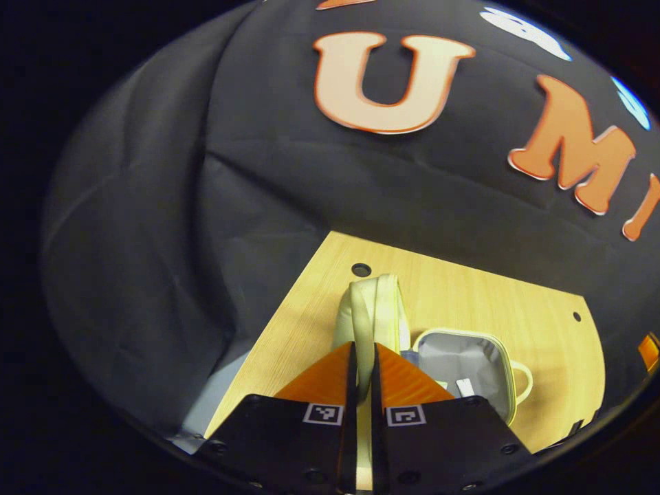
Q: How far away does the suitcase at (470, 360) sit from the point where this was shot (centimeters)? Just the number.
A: 35.4
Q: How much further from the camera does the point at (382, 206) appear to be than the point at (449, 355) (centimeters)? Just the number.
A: 19.4
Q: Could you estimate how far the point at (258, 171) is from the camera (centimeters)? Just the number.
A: 60.0
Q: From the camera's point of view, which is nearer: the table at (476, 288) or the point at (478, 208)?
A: point at (478, 208)
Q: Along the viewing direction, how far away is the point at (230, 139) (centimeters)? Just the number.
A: 53.5
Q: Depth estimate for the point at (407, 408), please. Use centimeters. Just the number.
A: 6.0
